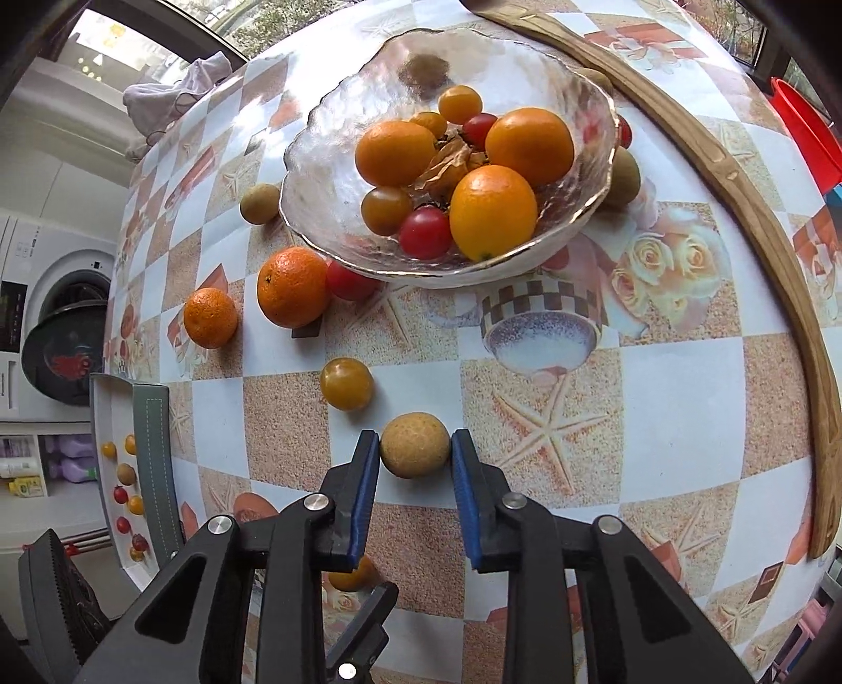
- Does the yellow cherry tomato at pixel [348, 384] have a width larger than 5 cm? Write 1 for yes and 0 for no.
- 0
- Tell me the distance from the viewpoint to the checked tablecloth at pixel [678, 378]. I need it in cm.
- 9.6 cm
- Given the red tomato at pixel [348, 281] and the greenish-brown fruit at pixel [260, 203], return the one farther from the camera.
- The greenish-brown fruit
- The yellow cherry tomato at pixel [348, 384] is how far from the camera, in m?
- 0.129 m
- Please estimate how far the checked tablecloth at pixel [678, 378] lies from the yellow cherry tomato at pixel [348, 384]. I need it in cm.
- 13.5 cm
